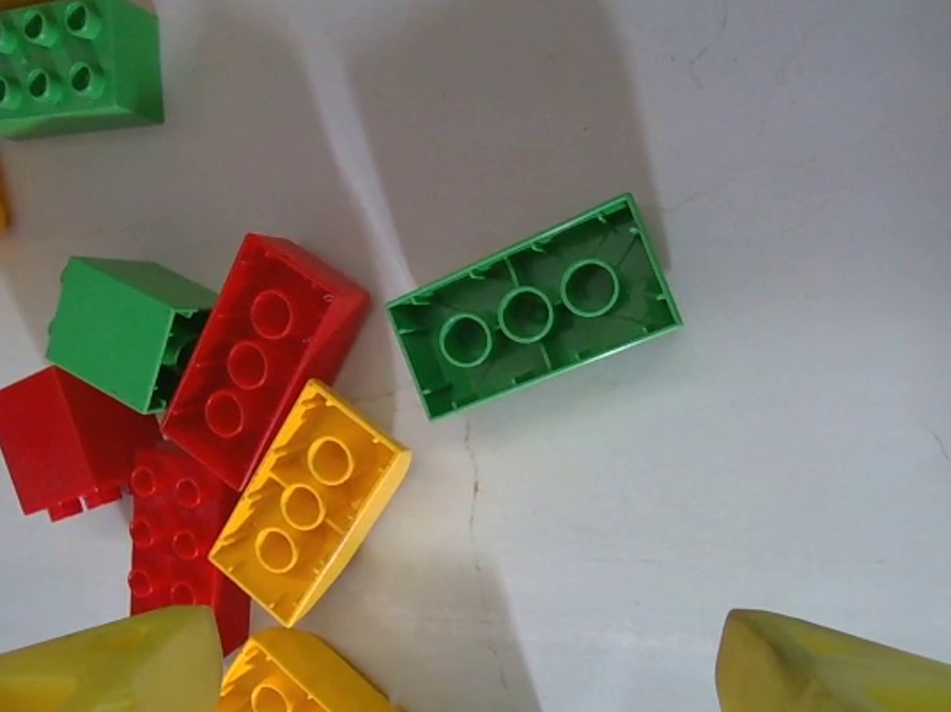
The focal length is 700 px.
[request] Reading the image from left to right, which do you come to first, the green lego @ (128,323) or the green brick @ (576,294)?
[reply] The green lego
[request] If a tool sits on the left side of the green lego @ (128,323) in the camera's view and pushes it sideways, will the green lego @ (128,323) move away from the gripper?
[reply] No
